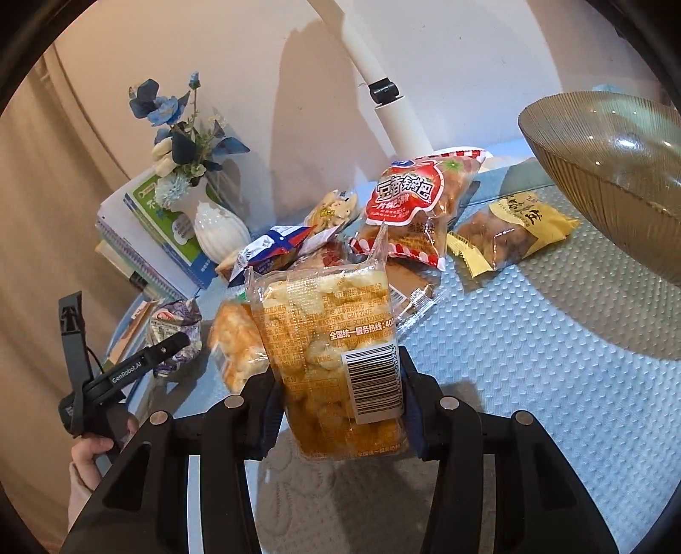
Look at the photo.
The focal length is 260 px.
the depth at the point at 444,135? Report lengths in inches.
From the lens, the point at 444,135 is about 12.6 in away.
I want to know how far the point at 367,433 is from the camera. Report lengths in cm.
The point at 367,433 has a depth from the camera of 8.6 cm.
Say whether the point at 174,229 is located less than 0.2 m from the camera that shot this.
No.
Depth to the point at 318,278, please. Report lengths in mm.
The camera sees the point at 318,278 at a depth of 85 mm.
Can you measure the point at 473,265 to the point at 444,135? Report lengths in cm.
Between the point at 473,265 and the point at 444,135, the distance is 28.0 cm.
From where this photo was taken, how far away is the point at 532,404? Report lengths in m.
The point at 532,404 appears at a camera distance of 0.088 m.
